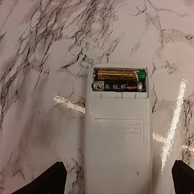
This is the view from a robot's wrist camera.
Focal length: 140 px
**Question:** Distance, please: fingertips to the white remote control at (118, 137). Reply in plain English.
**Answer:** The straight-line distance between the gripper tips and the white remote control at (118, 137) is 2.6 centimetres.

